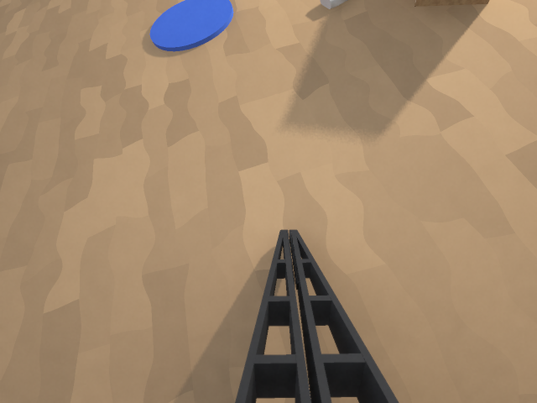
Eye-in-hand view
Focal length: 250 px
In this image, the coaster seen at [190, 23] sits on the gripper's left.
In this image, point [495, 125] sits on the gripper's right.
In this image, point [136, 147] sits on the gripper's left.
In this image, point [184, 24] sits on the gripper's left.
